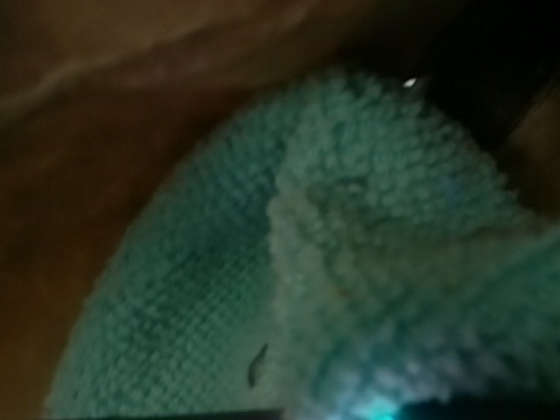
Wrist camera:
Operator: Give the 3D distance separating the point at column 21, row 324 and the point at column 83, row 248.
[A] 17 mm [B] 76 mm [C] 36 mm [D] 163 mm
Robot: A
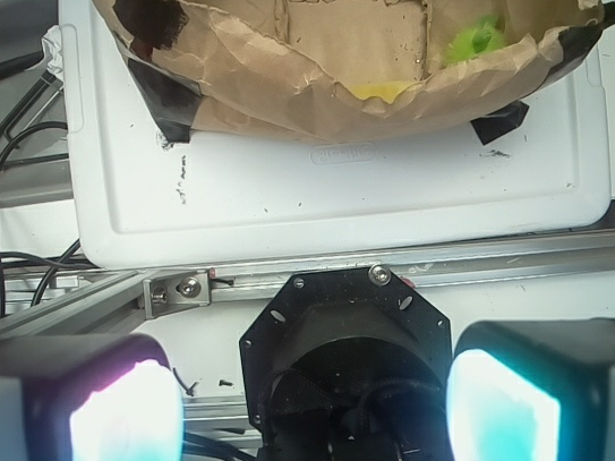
Operator: Give the 3D distance separating the point at column 296, row 239 and the metal rail near column 262, row 284.
[A] 70 mm [B] 43 mm
Robot: B
